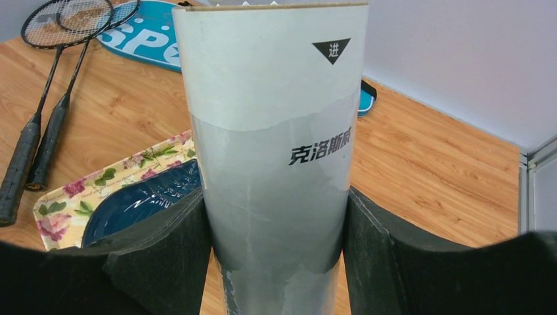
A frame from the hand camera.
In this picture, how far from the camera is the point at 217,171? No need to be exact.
4 in
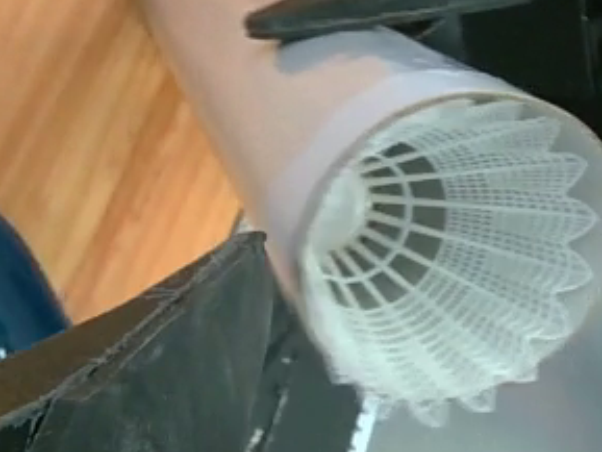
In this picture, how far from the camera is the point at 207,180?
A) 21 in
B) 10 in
A
